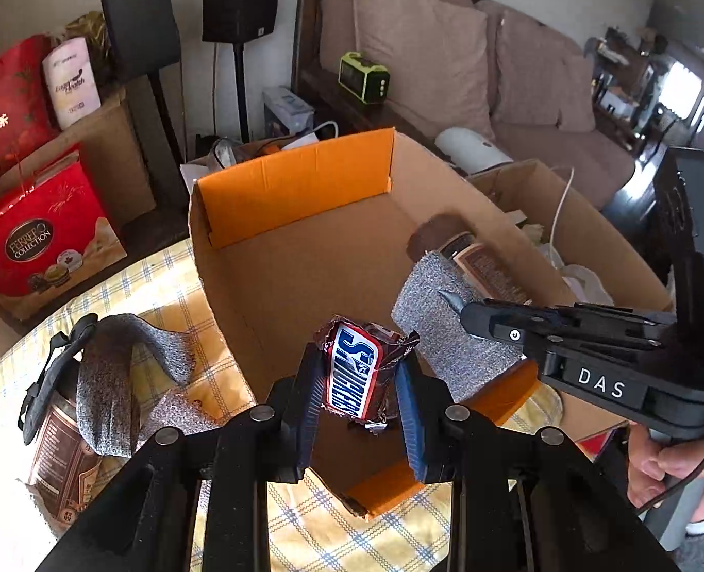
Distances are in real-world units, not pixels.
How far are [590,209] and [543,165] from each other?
0.108 metres

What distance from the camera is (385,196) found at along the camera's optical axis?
403mm

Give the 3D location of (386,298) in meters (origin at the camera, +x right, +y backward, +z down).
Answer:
(0.035, -0.319, 0.012)

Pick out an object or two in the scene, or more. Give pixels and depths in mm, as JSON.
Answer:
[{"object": "checked cloth", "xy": [169, 296], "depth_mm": 292}, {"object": "sock", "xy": [433, 321], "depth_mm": 196}, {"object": "open cardboard box", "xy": [288, 187], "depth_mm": 321}, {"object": "sofa", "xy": [464, 53], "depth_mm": 765}]

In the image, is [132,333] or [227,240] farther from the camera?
[227,240]

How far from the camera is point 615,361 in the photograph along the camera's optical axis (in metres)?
0.079

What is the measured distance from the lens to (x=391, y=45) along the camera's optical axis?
0.655 m

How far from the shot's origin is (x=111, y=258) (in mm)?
491

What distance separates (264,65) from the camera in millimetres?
794

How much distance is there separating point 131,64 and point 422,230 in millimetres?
642

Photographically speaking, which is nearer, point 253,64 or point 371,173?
point 371,173

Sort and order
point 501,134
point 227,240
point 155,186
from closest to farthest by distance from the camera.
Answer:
point 227,240, point 155,186, point 501,134

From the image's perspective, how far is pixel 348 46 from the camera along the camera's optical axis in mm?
691

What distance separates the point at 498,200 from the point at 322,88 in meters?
0.542

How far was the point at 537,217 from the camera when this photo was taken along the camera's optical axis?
18.57 inches

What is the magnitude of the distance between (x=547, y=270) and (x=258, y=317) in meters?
0.269

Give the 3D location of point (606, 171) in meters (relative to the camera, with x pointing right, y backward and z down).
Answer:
(1.225, -1.093, -0.534)

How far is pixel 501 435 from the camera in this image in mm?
71
